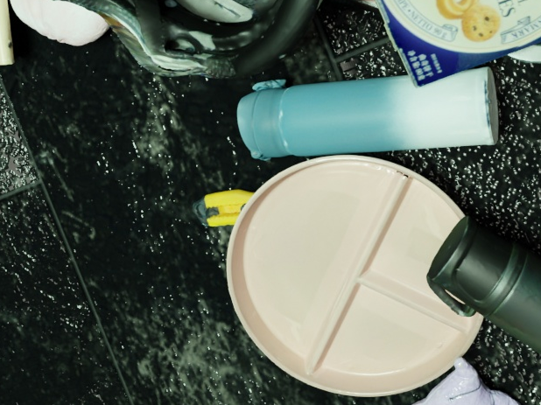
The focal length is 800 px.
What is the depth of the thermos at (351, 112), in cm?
67.7
